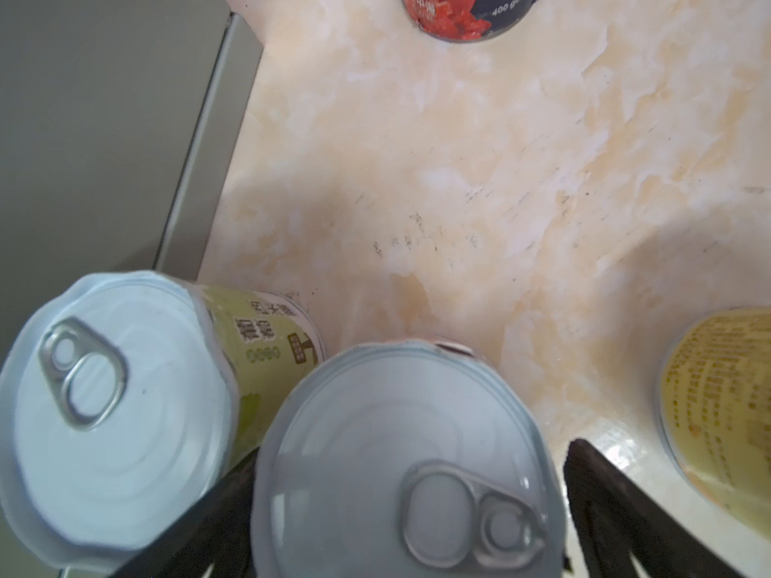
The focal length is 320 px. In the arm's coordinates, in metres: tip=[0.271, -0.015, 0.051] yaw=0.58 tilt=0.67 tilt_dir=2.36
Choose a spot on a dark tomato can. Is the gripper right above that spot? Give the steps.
Dark tomato can: pixel (460, 20)
Where the gripper would land: (433, 421)
Gap right in the image ≈ 0.017 m
Gap up in the image ≈ 0.165 m
Image right, in the arm's axes = (cos(yaw), sin(yaw)) = (cos(0.58), sin(0.58)) = (0.836, 0.548)
Image up, in the arm's axes = (-sin(yaw), cos(yaw)) = (-0.548, 0.836)
Move = gap right * image right + gap up * image up = 0.017 * (0.836, 0.548) + 0.165 * (-0.548, 0.836) = (-0.076, 0.147) m
Target = tip + move = (0.271, -0.015) + (-0.076, 0.147) = (0.195, 0.132) m
Length of the move = sqrt((-0.076)^2 + 0.147^2) = 0.165 m
Lined up (within 0.02 m)? 0.165 >= 0.02, so no
